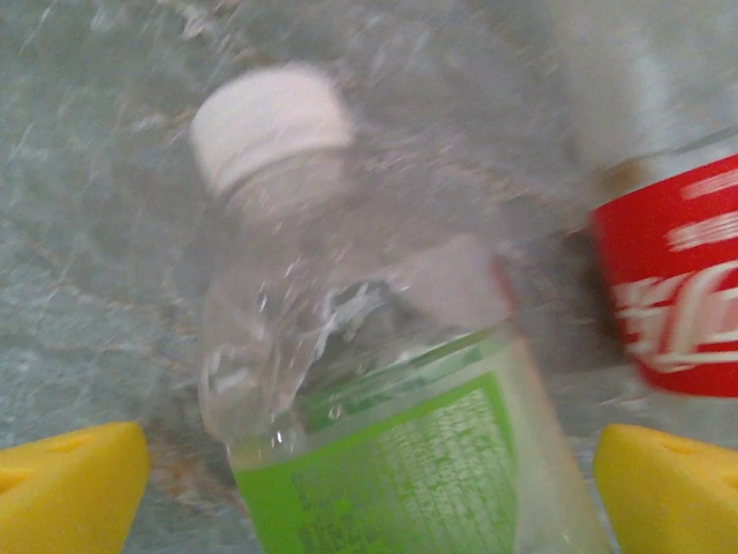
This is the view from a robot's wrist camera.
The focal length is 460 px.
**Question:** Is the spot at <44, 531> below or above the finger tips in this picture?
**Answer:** below

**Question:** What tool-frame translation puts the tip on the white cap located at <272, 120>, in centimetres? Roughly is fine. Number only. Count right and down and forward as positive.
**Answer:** -2, -6, 2

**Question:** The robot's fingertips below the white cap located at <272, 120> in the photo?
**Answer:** yes

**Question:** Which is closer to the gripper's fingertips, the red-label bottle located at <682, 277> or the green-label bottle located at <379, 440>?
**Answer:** green-label bottle

